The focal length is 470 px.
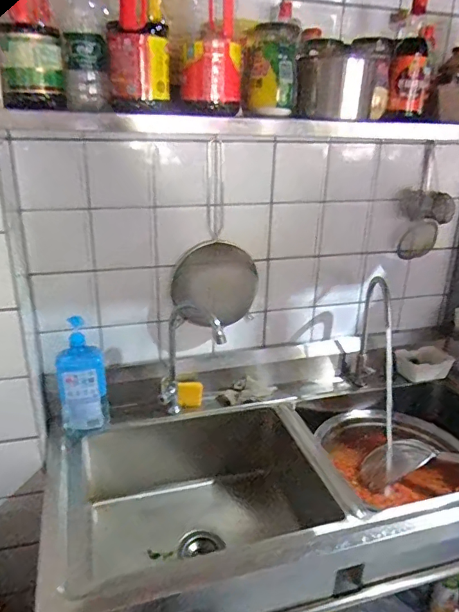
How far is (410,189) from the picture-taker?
4.292 ft

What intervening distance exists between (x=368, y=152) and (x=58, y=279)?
0.84 metres

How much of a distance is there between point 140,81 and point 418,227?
917 mm

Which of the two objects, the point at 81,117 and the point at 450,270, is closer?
the point at 81,117

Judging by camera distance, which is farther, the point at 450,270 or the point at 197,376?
the point at 450,270

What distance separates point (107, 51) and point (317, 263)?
0.76 meters

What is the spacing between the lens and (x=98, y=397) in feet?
3.71

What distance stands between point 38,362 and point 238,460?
0.65 metres

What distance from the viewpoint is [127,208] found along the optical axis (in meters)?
1.14

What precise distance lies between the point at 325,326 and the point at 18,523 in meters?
0.99

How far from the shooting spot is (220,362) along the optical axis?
4.399 ft

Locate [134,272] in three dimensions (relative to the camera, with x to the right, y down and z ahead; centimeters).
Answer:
(-24.1, -8.4, 119.9)

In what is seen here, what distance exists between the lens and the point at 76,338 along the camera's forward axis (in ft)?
3.69

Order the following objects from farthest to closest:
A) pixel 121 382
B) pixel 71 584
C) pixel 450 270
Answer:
pixel 450 270 → pixel 121 382 → pixel 71 584

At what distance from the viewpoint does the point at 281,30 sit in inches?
33.28

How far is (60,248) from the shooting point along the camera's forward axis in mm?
1128

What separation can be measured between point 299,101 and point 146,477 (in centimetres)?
106.3

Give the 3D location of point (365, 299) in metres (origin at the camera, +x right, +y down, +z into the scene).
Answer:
(0.396, -0.018, 1.382)

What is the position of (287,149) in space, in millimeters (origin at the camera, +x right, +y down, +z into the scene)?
(149, -406, 1231)

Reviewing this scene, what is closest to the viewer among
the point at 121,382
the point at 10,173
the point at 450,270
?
the point at 10,173

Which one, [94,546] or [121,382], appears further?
[121,382]

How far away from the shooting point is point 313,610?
1.03 m

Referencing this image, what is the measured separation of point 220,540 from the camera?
116.4cm
